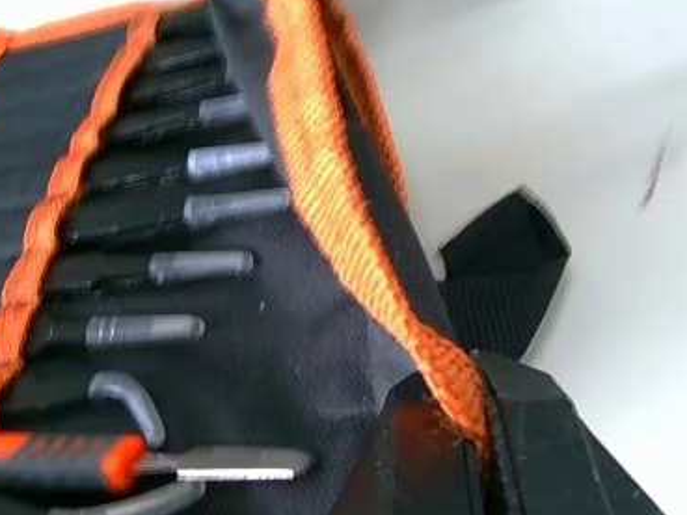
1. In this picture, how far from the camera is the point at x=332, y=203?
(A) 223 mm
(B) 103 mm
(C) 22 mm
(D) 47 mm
B
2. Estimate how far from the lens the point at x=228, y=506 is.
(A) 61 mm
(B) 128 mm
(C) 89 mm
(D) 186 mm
B
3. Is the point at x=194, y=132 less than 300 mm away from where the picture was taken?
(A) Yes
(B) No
A
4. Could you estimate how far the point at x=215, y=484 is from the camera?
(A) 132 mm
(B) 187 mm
A
